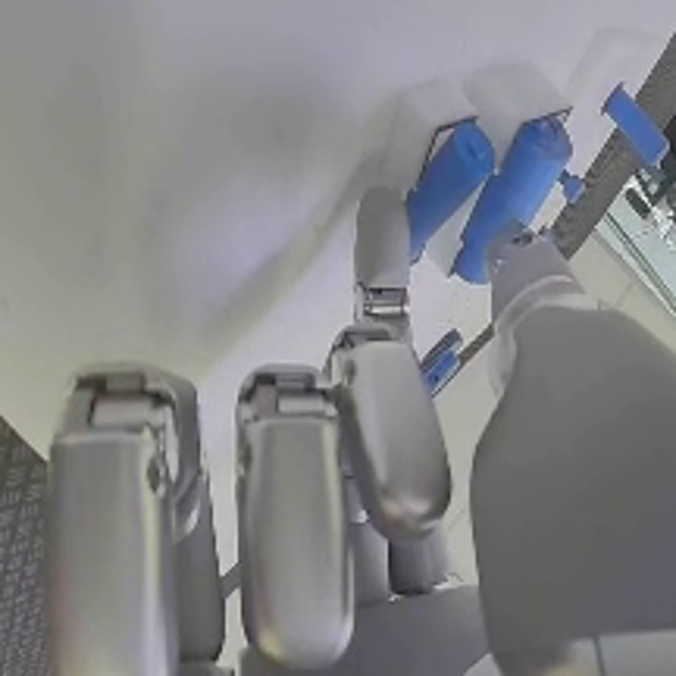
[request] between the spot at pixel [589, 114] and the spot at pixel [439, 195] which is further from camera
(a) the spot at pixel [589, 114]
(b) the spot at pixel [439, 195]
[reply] (a) the spot at pixel [589, 114]
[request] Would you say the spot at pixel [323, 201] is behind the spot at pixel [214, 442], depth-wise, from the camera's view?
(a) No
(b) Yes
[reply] (a) No
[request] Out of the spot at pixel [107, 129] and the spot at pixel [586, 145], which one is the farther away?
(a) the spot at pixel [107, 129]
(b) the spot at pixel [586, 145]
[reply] (b) the spot at pixel [586, 145]
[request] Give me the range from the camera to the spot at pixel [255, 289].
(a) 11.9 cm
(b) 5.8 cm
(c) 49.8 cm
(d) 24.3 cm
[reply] (a) 11.9 cm
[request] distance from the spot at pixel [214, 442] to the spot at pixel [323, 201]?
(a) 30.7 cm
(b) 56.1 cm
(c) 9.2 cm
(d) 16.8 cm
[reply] (c) 9.2 cm
